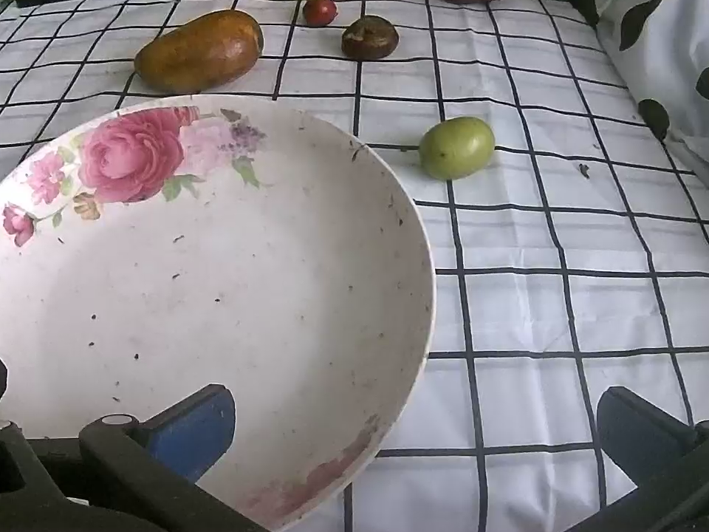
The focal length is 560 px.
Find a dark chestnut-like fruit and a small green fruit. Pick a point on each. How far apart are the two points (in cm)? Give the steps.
Dark chestnut-like fruit: at (370, 38), depth: about 31.0 cm
Small green fruit: at (456, 147), depth: about 25.3 cm
Difference across the image: about 9.2 cm
Depth difference = 31.0 - 25.3 = 5.7 cm
Straight-line distance = sqrt(difference across the image^2 + depth difference^2) = sqrt(9.2^2 + 5.7^2) = 10.8 cm
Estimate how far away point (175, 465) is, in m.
0.09
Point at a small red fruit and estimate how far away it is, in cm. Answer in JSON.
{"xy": [320, 10], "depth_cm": 33.3}
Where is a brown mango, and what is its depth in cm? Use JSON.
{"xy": [200, 51], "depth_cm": 26.8}
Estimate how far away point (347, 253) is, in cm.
22.0
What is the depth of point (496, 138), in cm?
28.8
